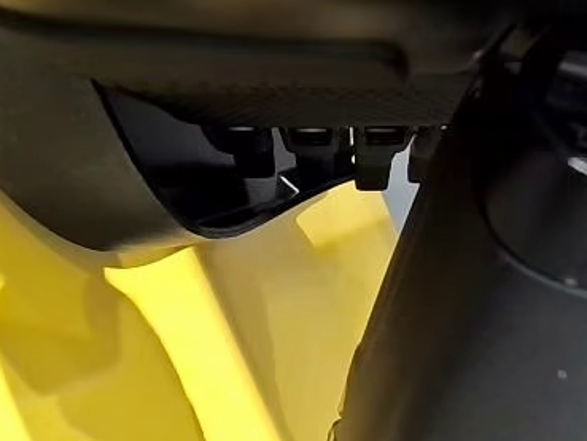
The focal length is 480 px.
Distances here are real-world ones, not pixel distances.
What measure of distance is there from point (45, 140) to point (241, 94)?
3.5 centimetres

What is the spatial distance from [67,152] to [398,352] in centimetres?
6.6

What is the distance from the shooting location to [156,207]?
0.321ft

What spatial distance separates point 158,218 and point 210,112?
2.8 centimetres

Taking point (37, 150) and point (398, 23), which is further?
point (37, 150)

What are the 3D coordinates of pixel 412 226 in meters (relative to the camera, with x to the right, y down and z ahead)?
(0.016, 0.001, 0.061)

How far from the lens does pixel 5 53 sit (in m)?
0.073

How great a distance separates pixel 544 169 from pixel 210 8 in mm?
38

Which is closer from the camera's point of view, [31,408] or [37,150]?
[31,408]

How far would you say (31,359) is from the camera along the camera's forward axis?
6.5 cm

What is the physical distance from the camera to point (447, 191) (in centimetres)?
5.5

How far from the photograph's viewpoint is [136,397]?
0.076 metres

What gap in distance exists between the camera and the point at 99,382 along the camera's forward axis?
0.244ft

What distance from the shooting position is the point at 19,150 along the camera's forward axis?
3.51 inches

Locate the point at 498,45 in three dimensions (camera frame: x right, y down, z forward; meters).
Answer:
(0.022, -0.019, 0.049)

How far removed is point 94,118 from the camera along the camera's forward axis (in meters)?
0.082

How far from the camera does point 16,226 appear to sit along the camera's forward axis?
0.074 meters

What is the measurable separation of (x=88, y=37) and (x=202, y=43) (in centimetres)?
1.3

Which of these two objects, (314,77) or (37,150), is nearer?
(314,77)

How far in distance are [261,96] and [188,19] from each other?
24 mm

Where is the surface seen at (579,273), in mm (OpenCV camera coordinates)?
(29, 5, 46)
